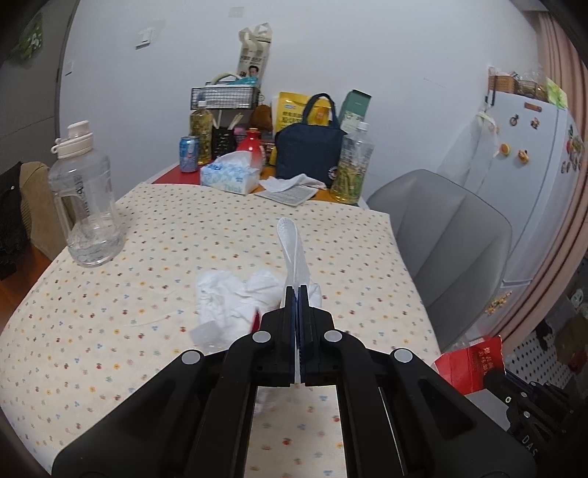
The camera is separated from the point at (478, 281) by 16 in.
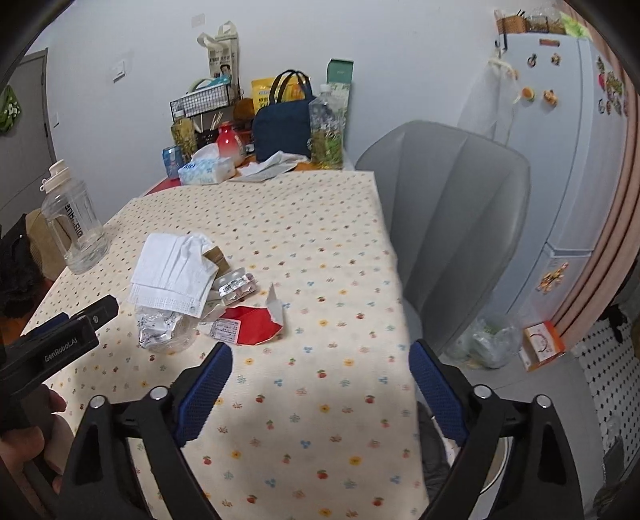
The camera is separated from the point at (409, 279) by 25 in.
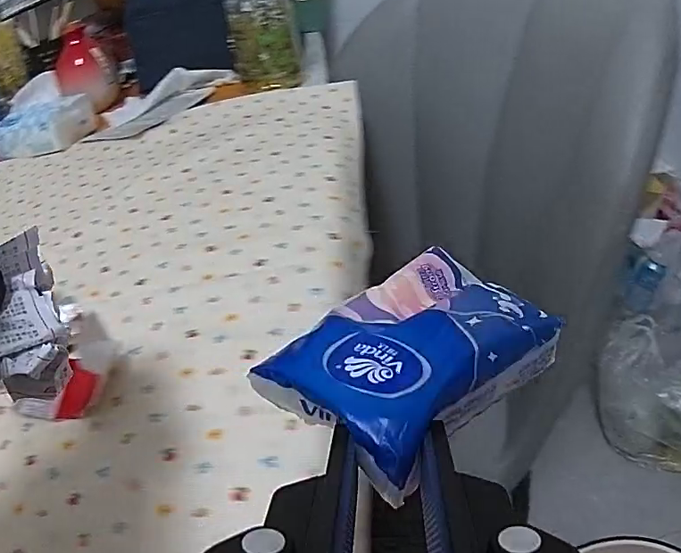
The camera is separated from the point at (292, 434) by 10 in.
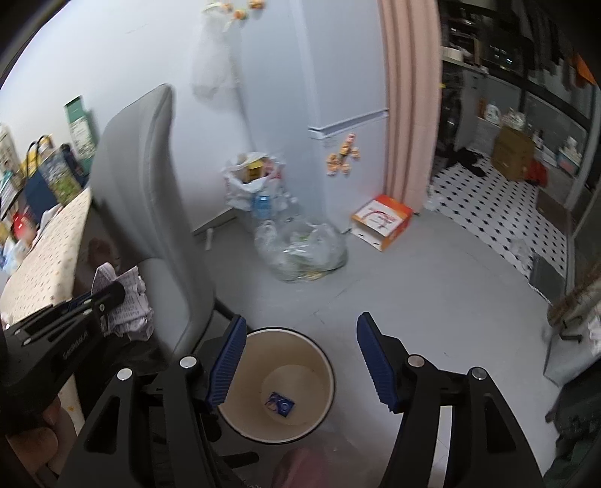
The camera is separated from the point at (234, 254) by 47 in.
